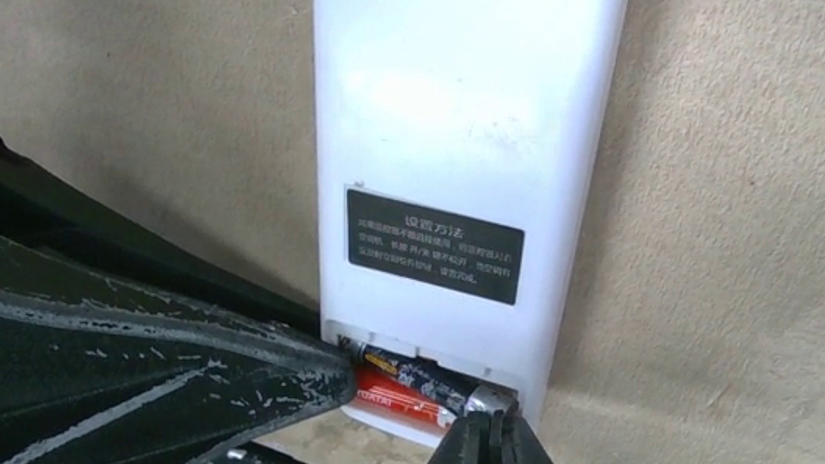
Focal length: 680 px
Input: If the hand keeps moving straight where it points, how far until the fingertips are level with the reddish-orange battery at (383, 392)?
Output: 1.4 centimetres
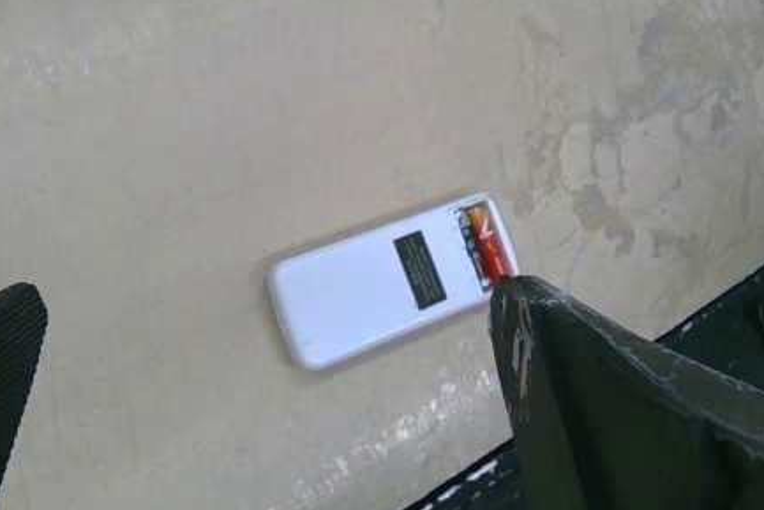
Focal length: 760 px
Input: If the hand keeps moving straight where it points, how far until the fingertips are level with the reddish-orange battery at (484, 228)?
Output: 16.2 centimetres
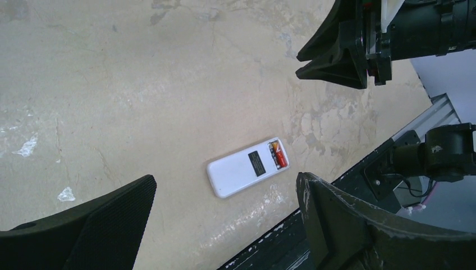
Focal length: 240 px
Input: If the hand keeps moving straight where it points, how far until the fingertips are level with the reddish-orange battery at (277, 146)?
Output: 17.0 centimetres
